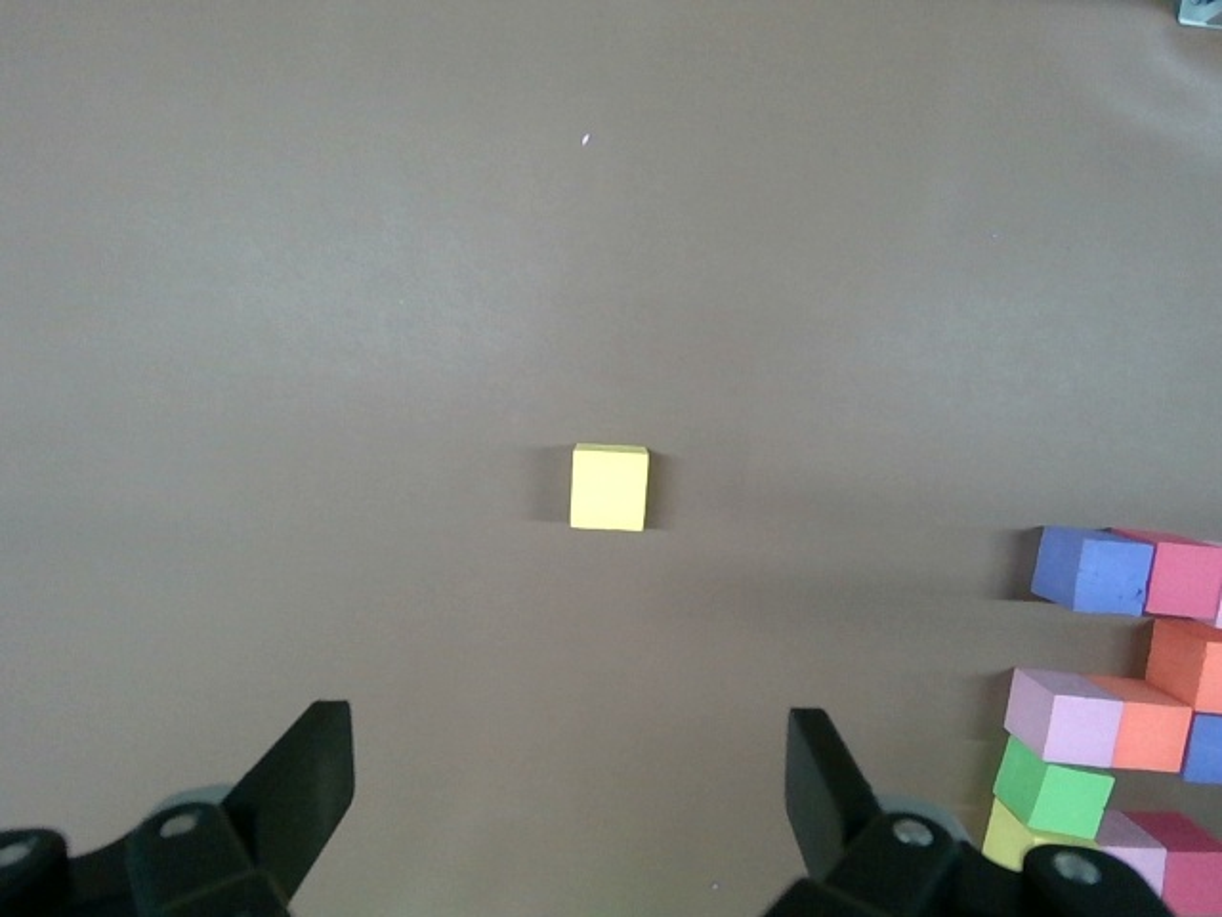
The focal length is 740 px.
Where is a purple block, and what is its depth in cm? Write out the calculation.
Position in the image: (1058, 715)
Edge pixels: (1055, 763), (1071, 672)
Size in pixels = √((1071 - 1055)² + (763 - 672)²) = 92 px
Actual size ≈ 8.2 cm
Depth = focal length × actual size / size in pixels = 740 × 8.2 / 92 = 66.0 cm
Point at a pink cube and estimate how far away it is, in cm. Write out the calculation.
Position in the image: (1186, 574)
Edge pixels: (1160, 613), (1170, 535)
Size in pixels = √((1170 - 1160)² + (613 - 535)²) = 79 px
Actual size ≈ 6.5 cm
Depth = focal length × actual size / size in pixels = 740 × 6.5 / 79 = 60.9 cm
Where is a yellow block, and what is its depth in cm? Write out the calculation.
Position in the image: (608, 472)
Edge pixels: (607, 527), (611, 445)
Size in pixels = √((611 - 607)² + (527 - 445)²) = 82 px
Actual size ≈ 6.6 cm
Depth = focal length × actual size / size in pixels = 740 × 6.6 / 82 = 59.6 cm
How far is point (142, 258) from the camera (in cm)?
62.6
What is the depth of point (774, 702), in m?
0.676
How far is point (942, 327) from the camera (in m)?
0.639
